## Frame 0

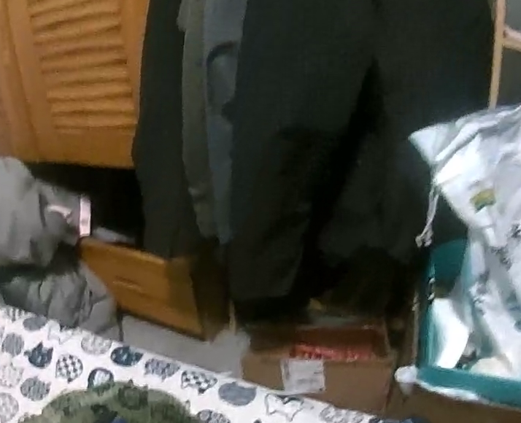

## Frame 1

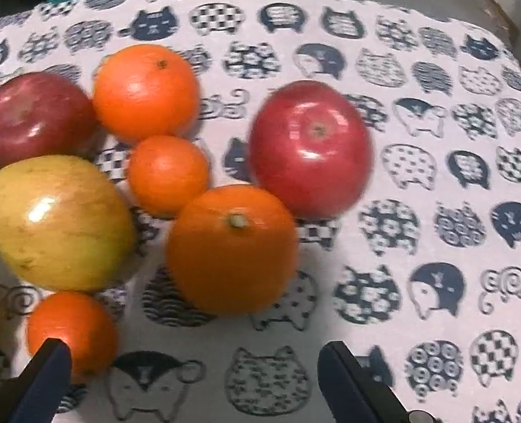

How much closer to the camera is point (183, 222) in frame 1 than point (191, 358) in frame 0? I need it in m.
0.812
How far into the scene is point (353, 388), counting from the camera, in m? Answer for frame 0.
0.737
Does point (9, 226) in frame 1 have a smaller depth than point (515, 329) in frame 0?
yes
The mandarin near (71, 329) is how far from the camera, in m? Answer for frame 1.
0.128
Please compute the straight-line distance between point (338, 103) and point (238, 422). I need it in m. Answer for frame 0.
0.385
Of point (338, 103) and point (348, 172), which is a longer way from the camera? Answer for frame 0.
point (348, 172)
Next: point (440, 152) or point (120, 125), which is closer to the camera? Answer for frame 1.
point (120, 125)
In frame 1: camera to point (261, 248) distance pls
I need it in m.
0.146
